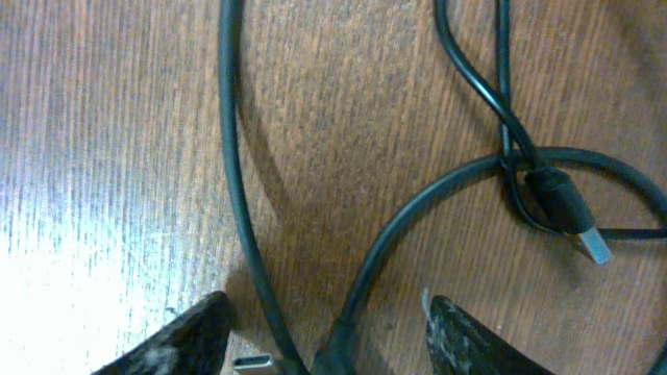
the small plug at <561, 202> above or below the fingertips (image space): above
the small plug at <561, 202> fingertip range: 0.07 m
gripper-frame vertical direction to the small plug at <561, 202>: up
